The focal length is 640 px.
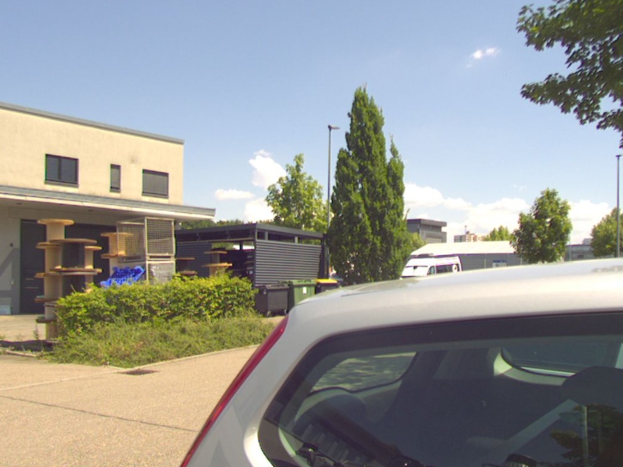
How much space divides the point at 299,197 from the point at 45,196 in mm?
12805

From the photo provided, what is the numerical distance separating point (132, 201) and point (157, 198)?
166 inches

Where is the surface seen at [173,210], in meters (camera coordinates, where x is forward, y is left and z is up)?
(30.82, 6.66, 1.06)

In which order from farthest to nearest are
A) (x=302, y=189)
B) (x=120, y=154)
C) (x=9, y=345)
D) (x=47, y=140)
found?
(x=302, y=189) > (x=120, y=154) > (x=47, y=140) > (x=9, y=345)

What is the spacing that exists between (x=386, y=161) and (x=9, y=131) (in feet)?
54.6

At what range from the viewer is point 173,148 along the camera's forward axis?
1365 inches

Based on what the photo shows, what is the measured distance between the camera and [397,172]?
26.9 m

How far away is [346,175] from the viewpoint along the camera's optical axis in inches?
1071

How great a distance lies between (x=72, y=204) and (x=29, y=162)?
365cm

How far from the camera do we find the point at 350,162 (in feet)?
89.2

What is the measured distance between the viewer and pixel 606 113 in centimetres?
1053

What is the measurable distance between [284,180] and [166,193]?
21.1 ft

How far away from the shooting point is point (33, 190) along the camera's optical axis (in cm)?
2884

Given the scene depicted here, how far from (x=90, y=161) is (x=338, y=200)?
1254 cm

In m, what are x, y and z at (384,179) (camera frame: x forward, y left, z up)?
(26.78, -3.04, 2.18)

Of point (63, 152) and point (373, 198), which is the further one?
point (63, 152)

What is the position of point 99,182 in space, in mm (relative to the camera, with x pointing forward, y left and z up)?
(31275, 10379, 2402)

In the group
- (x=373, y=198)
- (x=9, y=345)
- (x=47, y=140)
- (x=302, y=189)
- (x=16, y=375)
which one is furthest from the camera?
(x=302, y=189)

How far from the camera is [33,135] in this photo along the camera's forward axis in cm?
2902

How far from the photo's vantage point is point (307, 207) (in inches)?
1355

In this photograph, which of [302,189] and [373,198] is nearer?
[373,198]

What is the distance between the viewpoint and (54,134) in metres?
29.8
